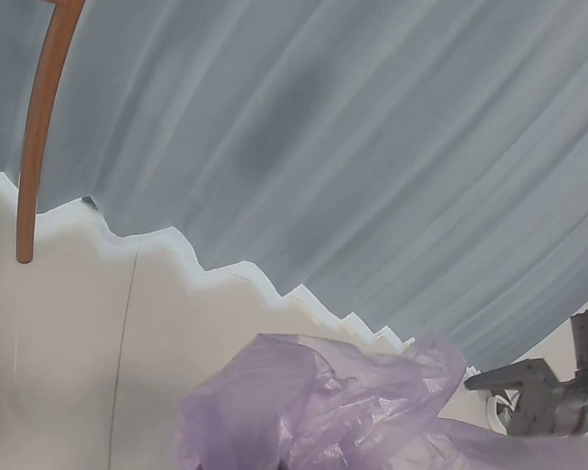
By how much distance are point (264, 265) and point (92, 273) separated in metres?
0.374

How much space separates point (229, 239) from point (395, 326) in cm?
69.0

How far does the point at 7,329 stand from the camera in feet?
0.808

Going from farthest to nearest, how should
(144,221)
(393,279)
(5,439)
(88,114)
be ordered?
(393,279) → (144,221) → (88,114) → (5,439)

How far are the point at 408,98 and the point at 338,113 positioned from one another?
0.668ft

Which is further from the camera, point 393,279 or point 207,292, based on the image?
point 393,279

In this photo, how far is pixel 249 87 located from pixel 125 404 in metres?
0.513

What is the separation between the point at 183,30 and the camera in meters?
0.338

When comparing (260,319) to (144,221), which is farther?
(260,319)

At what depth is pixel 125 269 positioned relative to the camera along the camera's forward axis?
1.564ft

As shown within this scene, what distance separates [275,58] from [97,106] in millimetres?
285

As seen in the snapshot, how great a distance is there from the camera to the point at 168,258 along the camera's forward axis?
0.579 meters

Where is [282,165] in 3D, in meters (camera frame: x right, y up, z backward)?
(-0.016, 0.112, -0.472)

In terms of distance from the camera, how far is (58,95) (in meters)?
0.308

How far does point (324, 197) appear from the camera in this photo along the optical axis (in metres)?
0.608

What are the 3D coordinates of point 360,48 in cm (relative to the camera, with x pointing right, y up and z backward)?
(10.6, 27.7, -40.6)

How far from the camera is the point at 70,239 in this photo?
43.3 centimetres

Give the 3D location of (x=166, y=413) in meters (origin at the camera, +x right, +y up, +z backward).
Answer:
(-0.176, -0.252, -0.331)

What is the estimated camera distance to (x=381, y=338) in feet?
3.036

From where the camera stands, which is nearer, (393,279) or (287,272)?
(287,272)

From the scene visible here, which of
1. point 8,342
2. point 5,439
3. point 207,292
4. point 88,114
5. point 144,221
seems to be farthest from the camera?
point 207,292

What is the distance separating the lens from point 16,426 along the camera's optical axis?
0.177 meters

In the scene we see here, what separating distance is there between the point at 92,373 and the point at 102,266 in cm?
21.3
